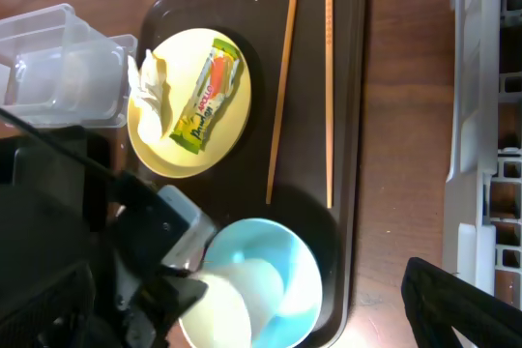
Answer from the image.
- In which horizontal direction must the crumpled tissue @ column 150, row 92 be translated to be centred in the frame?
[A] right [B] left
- [A] right
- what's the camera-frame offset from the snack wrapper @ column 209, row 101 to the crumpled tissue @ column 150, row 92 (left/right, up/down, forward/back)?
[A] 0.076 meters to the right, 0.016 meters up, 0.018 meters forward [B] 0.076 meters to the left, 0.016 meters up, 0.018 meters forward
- [B] 0.076 meters to the left, 0.016 meters up, 0.018 meters forward
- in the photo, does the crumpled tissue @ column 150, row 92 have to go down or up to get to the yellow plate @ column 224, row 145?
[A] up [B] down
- [B] down
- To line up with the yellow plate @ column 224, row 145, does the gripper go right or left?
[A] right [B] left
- [B] left
